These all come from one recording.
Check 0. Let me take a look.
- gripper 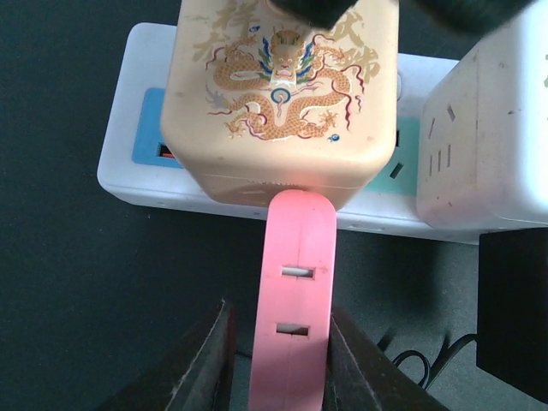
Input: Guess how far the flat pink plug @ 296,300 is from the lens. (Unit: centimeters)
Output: approx. 7.8 centimeters
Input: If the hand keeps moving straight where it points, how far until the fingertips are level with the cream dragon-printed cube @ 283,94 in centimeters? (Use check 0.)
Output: approx. 1.0 centimeters
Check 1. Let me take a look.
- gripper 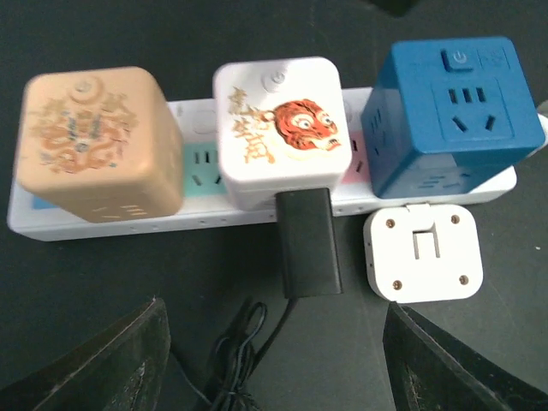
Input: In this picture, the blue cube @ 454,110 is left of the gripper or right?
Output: right
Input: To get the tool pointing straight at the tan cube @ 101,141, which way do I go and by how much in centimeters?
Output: left: 7.3 centimeters; up: 3.6 centimeters
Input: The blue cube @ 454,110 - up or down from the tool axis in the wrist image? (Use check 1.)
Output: up
